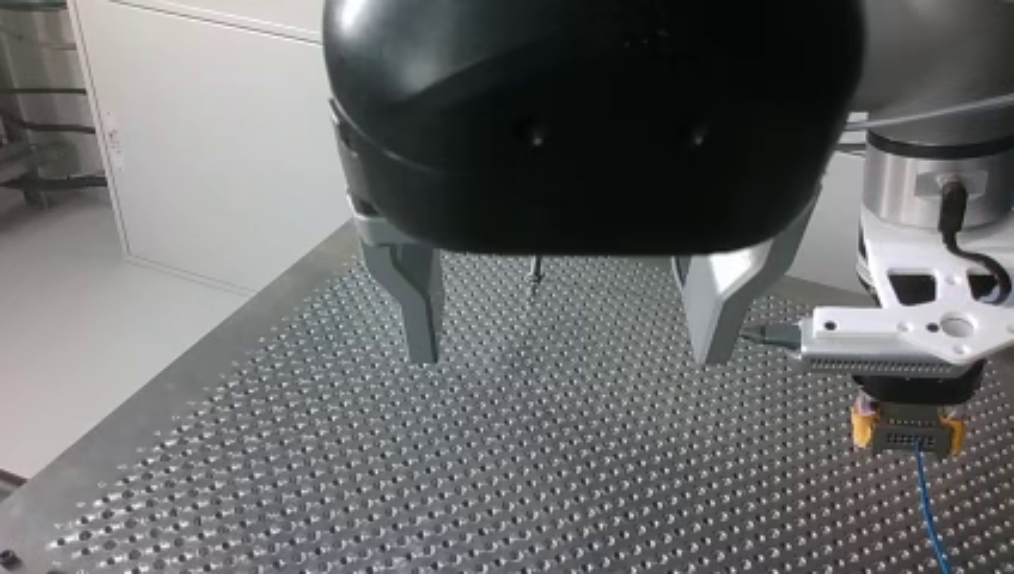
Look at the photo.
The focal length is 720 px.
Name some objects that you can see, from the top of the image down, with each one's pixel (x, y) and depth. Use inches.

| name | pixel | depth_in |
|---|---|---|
| white cabinet | [223, 163] | 66.6 |
| white cabinet | [828, 254] | 53.9 |

